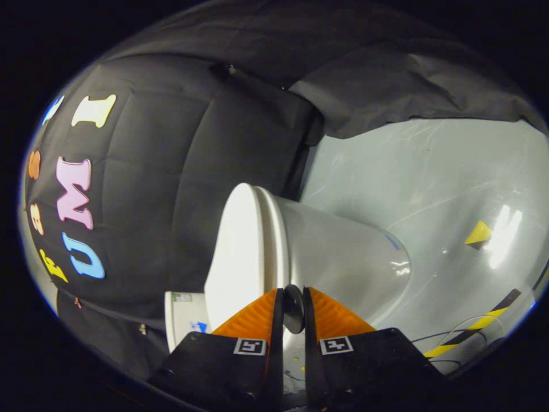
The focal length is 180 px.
[INFO] depth to the grey floor at 439,171: 239 mm
[INFO] dist the spot at pixel 340,178 to the grey floor at 439,171: 303 mm
[INFO] camera depth of the spot at pixel 191,134: 648 mm
[INFO] far object the spot at pixel 437,129 vs the spot at pixel 340,178: The spot at pixel 340,178
[INFO] estimated depth of the spot at pixel 421,155: 283 mm
[INFO] the spot at pixel 278,175 z-depth: 906 mm
